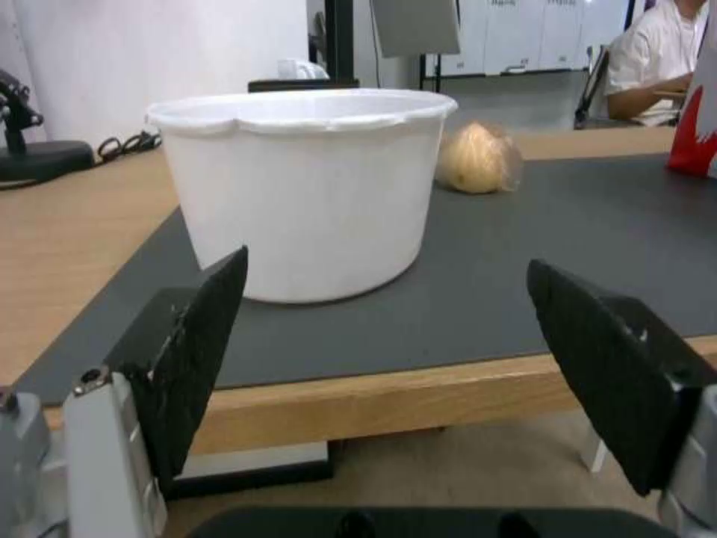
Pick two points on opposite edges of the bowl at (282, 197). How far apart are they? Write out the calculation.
Real size ≈ 18.1 cm
Opposite edges: (179, 202), (431, 191)
Apparent size = √((431 - 179)² + (202 - 191)²) = 252 px
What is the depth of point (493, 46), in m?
2.77
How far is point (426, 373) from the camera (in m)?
0.21
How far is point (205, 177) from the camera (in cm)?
21.7
